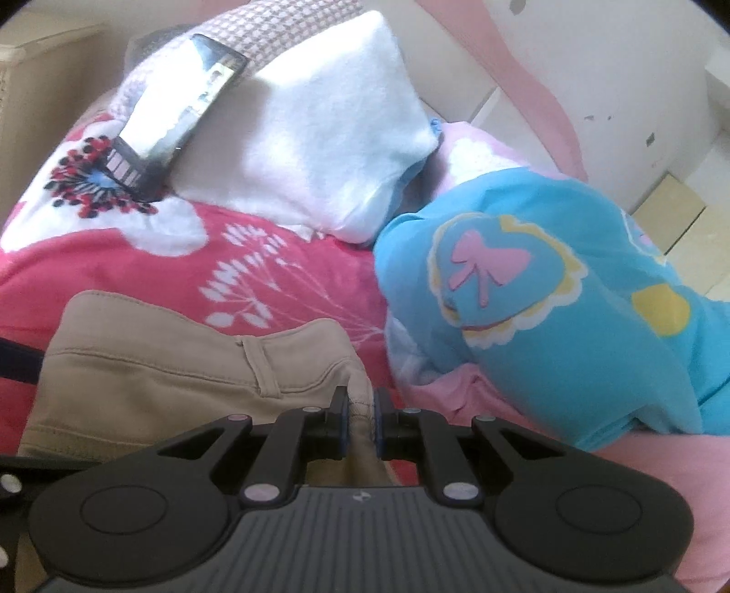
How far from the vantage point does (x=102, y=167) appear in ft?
0.76

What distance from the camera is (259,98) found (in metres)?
0.31

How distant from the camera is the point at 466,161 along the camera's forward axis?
0.47 m

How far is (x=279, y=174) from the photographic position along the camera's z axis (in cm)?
34.8

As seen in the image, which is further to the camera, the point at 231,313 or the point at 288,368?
the point at 231,313

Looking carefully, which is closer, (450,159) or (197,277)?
(197,277)

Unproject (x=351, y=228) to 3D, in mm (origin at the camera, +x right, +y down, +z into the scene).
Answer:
(-12, -106, 413)

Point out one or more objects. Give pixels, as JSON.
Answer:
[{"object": "trousers", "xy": [159, 364]}]

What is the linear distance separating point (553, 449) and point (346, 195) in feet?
1.24

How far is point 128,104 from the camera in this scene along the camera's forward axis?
0.24m

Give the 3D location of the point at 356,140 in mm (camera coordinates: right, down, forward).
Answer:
(-5, -211, 379)

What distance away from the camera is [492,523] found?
0.05 metres

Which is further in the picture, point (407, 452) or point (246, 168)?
point (246, 168)

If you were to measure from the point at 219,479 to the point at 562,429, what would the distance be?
174 mm

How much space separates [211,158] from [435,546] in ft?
1.20

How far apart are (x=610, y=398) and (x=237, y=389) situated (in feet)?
0.61

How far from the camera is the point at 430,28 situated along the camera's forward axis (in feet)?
2.26

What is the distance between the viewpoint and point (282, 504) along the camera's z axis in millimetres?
56
